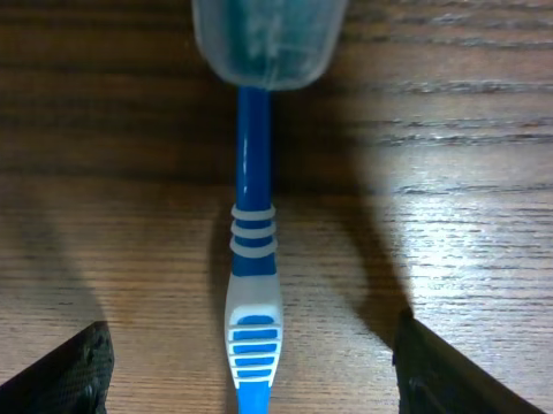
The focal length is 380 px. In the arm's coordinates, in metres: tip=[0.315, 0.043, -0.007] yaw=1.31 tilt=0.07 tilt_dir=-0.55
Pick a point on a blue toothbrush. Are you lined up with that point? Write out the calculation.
Blue toothbrush: at (255, 321)
Going straight down, the gripper lands at: (239, 342)
Error right in the image ≈ 0.004 m
Error up in the image ≈ 0.016 m
Image right, in the arm's axes = (cos(yaw), sin(yaw)) = (cos(1.31), sin(1.31)) = (0.258, 0.966)
Image up, in the arm's axes = (-sin(yaw), cos(yaw)) = (-0.966, 0.258)
Move = error right * image right + error up * image up = 0.004 * (0.258, 0.966) + 0.016 * (-0.966, 0.258) = (-0.014, 0.008) m
New position = tip + move = (0.315, 0.043) + (-0.014, 0.008) = (0.301, 0.051) m
Distance to move = sqrt((-0.014)^2 + 0.008^2) = 0.016 m
Lined up (within 0.02 m)? 0.016 < 0.02, so yes
